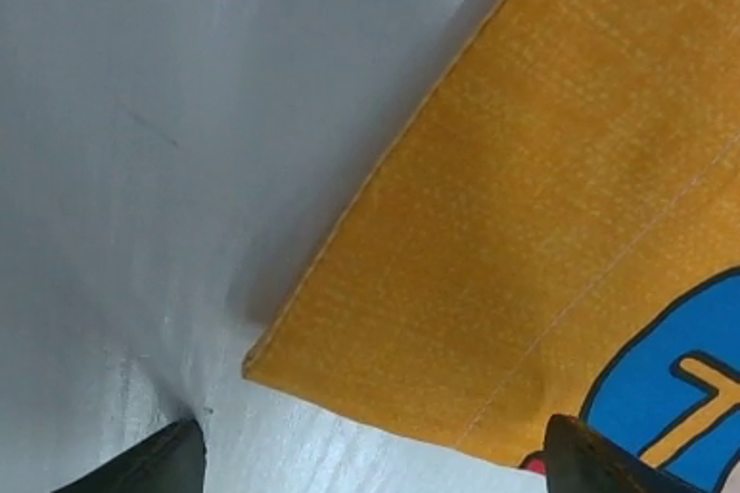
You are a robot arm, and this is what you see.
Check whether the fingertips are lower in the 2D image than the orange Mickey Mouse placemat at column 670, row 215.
Yes.

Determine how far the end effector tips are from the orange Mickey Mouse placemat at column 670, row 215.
Around 6.9 centimeters.

